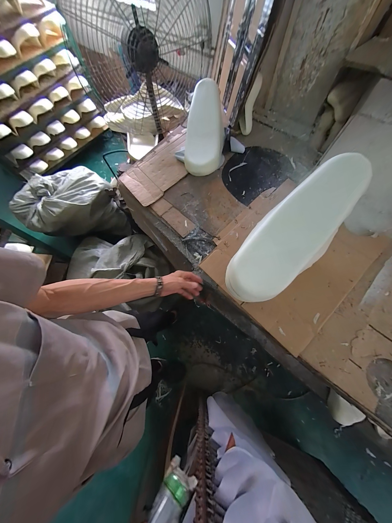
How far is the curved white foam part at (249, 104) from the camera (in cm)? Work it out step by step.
Edge pixels: (258, 72), (244, 136)
Physical size ~ 32.9 cm
Apparent size = sqrt((258 - 244)**2 + (136 - 72)**2) = 66 px
Focal length ~ 180 px
Distance from the camera = focal length * physical size / apparent size = 180 * 32.9 / 66 = 89.7 cm
